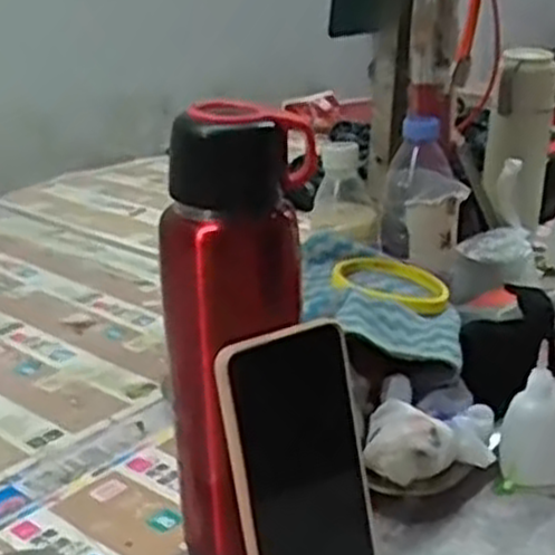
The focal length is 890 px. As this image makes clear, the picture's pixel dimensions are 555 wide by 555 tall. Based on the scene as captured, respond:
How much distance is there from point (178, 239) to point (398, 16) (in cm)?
46.6

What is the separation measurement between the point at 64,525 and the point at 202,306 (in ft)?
0.645

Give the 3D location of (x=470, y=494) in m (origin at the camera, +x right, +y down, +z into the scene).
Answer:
(0.126, 0.141, 0.574)

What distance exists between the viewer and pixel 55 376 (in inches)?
30.08

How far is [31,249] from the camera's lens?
106.1 cm

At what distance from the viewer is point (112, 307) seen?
35.20 inches

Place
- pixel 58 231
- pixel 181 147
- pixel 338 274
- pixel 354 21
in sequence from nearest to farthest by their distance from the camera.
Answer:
1. pixel 181 147
2. pixel 338 274
3. pixel 354 21
4. pixel 58 231

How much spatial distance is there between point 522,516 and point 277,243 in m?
0.245

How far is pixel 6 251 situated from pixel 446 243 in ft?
1.776

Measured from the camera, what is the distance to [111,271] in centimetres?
98.9

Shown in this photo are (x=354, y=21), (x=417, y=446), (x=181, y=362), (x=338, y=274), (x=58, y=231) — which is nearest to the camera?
(x=181, y=362)

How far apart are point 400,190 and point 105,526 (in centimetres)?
37.7

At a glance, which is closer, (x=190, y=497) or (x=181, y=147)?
(x=181, y=147)

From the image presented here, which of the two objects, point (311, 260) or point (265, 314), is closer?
point (265, 314)

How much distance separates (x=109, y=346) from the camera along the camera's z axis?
816 mm

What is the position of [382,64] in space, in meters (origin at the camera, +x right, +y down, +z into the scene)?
(0.103, -0.209, 0.873)

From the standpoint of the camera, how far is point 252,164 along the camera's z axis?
1.512 ft

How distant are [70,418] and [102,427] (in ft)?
0.109

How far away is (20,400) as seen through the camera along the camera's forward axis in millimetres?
727

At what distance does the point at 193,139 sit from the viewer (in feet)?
1.468

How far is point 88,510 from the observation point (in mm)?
587

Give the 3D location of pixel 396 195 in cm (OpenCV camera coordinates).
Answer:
(10.3, -7.0, 76.5)

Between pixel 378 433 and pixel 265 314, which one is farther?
pixel 378 433
